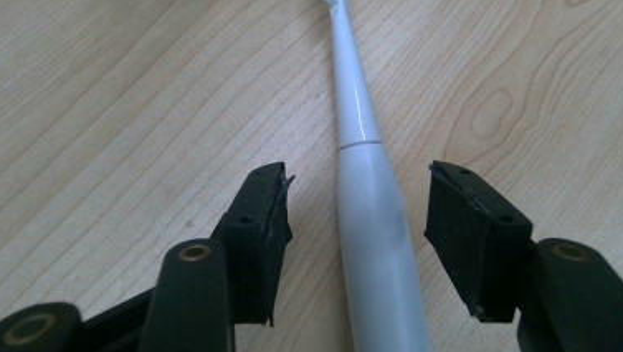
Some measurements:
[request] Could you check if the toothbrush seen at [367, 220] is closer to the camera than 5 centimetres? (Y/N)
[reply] N.
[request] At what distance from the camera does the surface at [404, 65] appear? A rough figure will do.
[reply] Around 15 centimetres.
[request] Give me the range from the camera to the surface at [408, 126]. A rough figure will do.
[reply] Somewhere near 14 centimetres.
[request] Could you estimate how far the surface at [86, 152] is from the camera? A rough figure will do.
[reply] That's 14 centimetres.
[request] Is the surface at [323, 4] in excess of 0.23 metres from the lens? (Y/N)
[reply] N.
